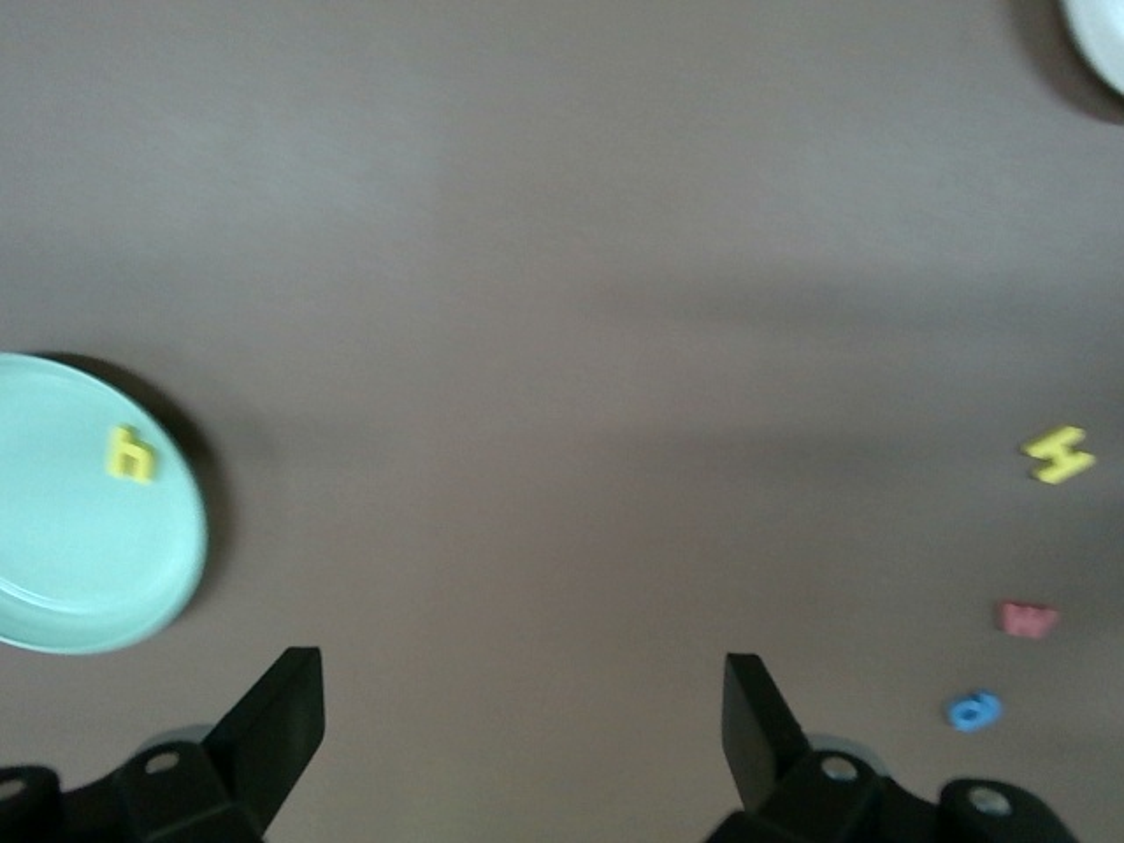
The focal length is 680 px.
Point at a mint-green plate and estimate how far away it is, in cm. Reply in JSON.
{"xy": [102, 517], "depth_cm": 44.1}
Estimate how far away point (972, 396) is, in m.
0.437
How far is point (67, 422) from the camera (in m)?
0.422
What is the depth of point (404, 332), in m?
0.416
